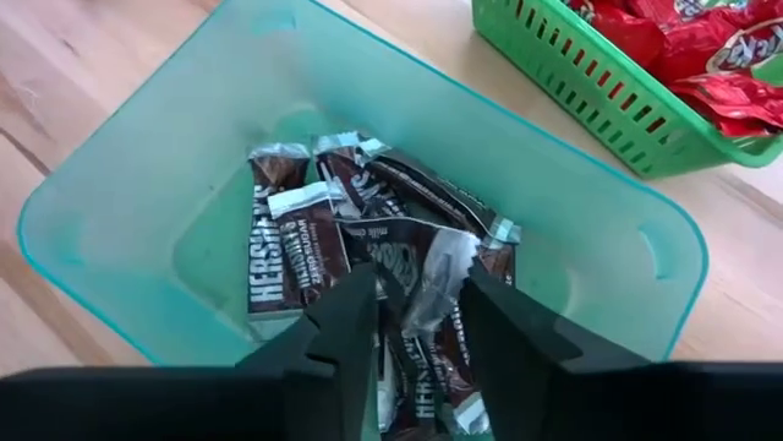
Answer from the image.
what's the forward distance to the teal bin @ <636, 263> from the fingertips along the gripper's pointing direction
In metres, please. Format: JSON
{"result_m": 0.022}
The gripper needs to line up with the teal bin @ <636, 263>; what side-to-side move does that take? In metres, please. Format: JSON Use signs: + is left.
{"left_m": -0.071}
